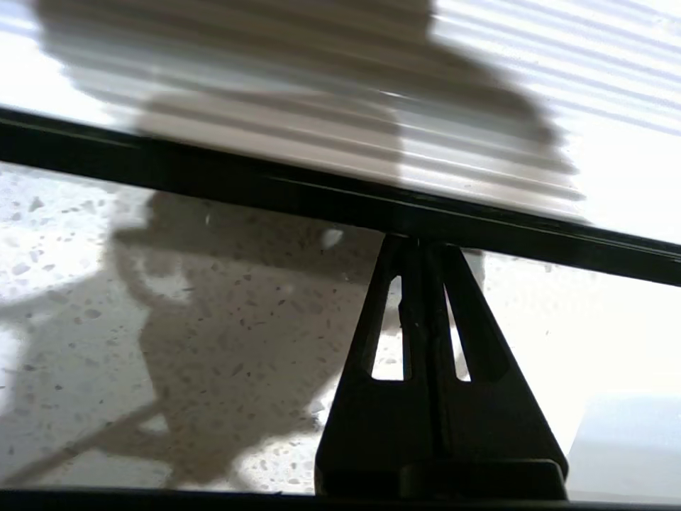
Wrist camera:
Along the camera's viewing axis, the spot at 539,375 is 18.4 centimetres out.
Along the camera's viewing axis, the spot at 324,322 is 17.4 centimetres out.
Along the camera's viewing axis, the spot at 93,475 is 18.9 centimetres out.
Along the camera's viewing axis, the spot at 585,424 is 19.5 centimetres out.
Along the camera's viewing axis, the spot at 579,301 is 17.2 centimetres out.
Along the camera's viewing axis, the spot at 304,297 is 17.1 centimetres out.
